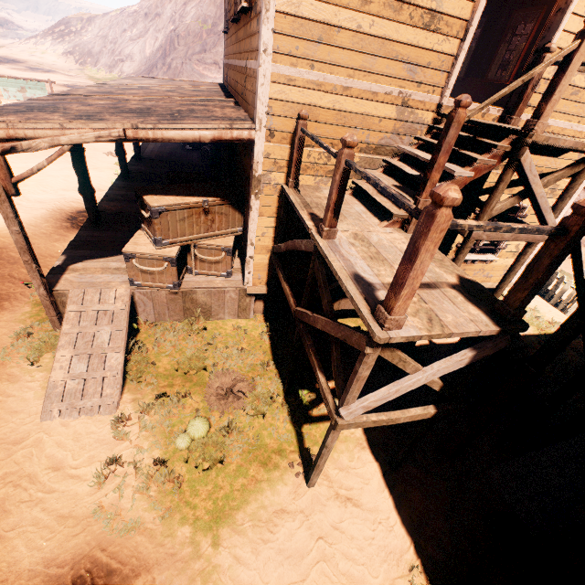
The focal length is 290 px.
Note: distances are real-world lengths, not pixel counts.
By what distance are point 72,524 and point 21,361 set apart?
10.7 feet

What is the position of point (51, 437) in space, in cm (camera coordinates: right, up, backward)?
(-368, -221, -446)

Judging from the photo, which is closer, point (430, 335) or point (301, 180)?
point (430, 335)

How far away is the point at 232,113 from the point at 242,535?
6.87 meters

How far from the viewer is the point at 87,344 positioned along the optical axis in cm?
534

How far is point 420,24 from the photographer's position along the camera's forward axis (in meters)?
4.42

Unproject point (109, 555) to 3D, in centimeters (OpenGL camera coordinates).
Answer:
(-222, -318, -354)

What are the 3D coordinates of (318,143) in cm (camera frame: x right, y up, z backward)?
(35, 199, -390)

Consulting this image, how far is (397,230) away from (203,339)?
4.50 metres

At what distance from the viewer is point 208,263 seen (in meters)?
6.60

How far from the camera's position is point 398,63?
4.68 m

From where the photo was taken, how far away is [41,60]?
4797 centimetres

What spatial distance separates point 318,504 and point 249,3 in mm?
8182

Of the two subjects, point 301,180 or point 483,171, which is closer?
point 483,171

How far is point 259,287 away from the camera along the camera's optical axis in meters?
6.65

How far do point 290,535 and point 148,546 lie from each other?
180cm

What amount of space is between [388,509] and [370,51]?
274 inches

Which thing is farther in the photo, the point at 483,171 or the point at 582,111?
the point at 582,111

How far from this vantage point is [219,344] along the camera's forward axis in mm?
6453

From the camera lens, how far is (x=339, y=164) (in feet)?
10.5

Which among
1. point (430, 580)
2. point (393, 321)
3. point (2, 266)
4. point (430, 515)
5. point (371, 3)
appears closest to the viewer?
point (393, 321)

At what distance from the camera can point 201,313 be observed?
6793mm

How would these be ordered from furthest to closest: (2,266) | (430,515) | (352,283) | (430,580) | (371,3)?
(2,266) > (430,515) > (371,3) > (430,580) > (352,283)
